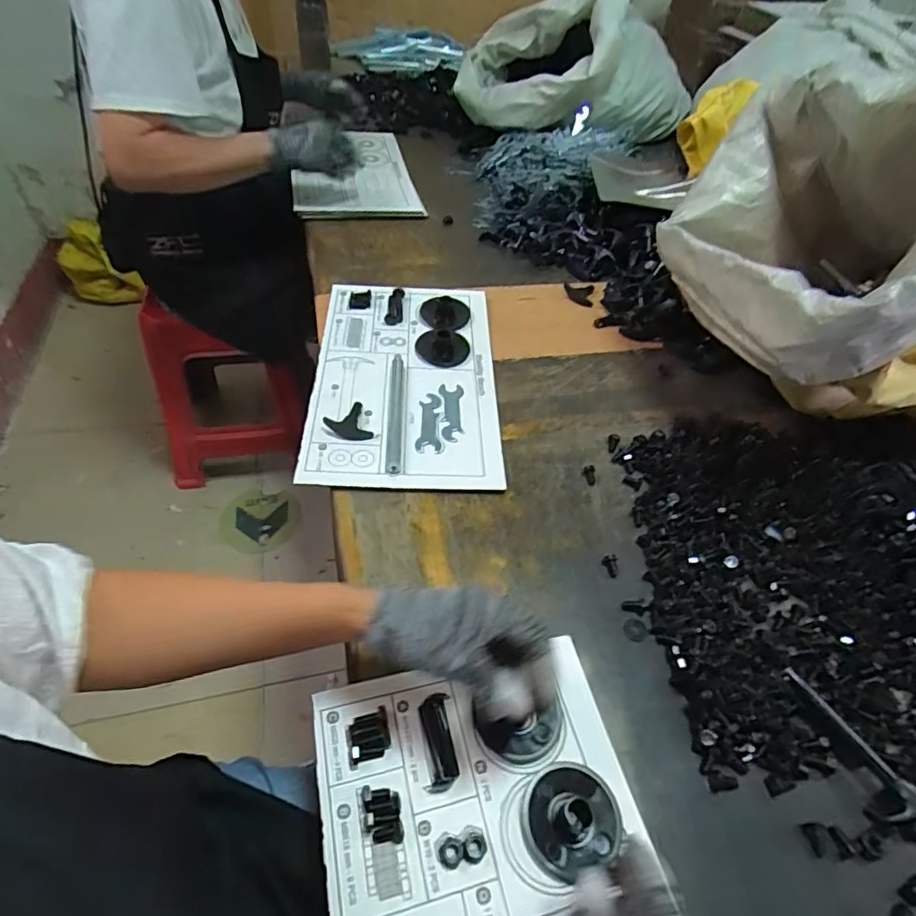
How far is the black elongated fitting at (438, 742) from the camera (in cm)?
41.4
